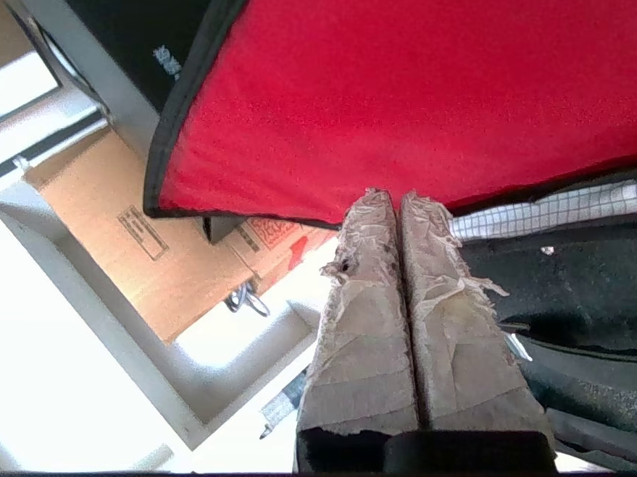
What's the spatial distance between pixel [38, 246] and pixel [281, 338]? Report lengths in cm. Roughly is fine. about 51 cm
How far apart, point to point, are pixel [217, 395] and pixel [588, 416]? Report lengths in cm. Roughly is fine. about 83 cm
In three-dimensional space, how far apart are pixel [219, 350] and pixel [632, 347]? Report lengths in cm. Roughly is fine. about 91 cm
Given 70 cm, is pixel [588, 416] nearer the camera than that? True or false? true
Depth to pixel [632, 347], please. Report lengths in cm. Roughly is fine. about 23 cm
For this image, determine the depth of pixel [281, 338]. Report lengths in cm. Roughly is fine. about 105 cm
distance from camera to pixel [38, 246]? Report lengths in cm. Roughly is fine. about 89 cm
